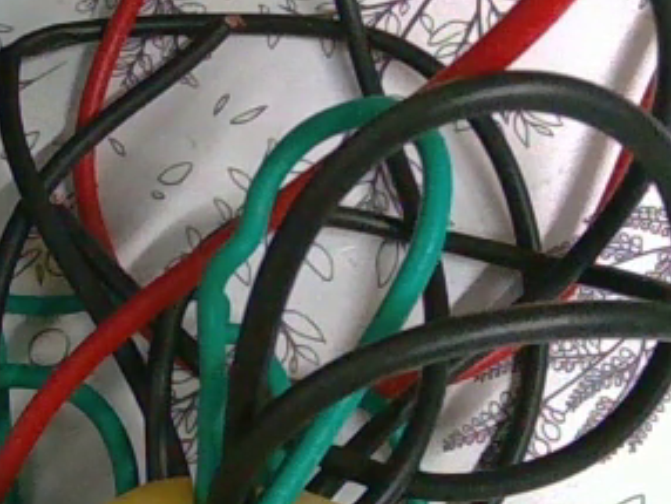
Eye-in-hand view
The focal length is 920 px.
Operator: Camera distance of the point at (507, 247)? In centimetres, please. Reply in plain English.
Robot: From the lens, the point at (507, 247) is about 13.0 cm away.
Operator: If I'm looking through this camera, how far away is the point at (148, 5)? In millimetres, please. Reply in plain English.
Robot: The point at (148, 5) lies at roughly 138 mm from the camera.
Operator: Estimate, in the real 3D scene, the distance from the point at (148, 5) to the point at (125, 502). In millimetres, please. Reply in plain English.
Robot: From the point at (148, 5) to the point at (125, 502) it is 81 mm.
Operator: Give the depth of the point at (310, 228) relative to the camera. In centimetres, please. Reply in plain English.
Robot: The point at (310, 228) is at a depth of 7.1 cm.
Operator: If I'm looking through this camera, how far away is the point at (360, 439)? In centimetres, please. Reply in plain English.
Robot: From where the picture was taken, the point at (360, 439) is about 11.2 cm away.
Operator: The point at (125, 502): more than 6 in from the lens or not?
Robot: No
